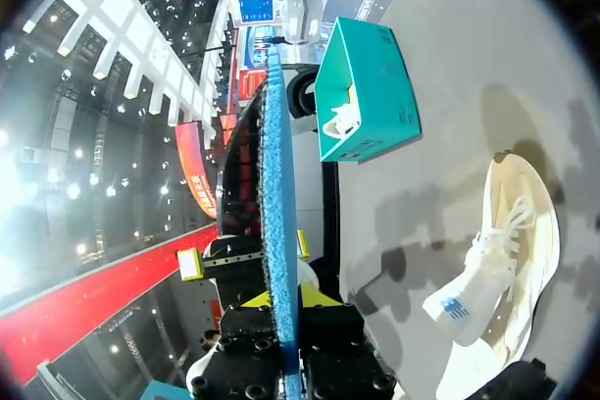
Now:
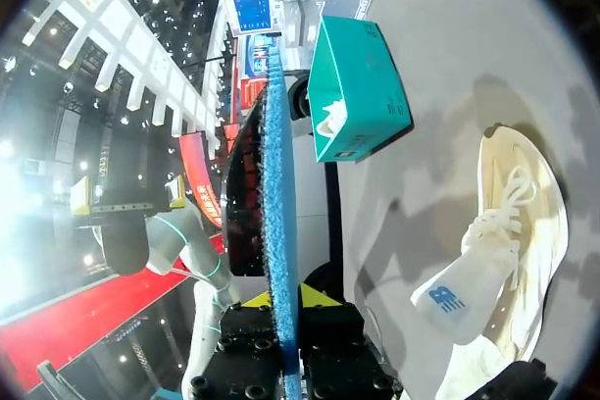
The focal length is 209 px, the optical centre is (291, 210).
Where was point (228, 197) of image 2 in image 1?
[224, 188]
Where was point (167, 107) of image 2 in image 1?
[164, 96]
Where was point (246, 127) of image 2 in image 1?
[244, 120]
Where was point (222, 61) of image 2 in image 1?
[221, 51]
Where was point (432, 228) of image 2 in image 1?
[434, 235]
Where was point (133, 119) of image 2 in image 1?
[130, 107]
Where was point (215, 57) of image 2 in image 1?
[214, 47]
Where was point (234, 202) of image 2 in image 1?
[229, 193]
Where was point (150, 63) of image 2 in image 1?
[149, 51]
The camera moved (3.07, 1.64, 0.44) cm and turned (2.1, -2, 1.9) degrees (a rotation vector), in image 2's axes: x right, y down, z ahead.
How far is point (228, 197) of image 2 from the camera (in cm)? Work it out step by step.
In image 1: (224, 188)
Lens distortion: small
Corrected for the turn = (224, 188) rotated by (-2.1, 2, -1.9) degrees = (232, 198)
Shift in x = 232 − 228 = 4 px, too small to triangulate
Estimated depth ≈ 264.6 cm
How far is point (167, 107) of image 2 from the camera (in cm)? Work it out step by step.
In image 1: (164, 96)
Lens distortion: too large to triangulate
Estimated depth ≈ 538.1 cm
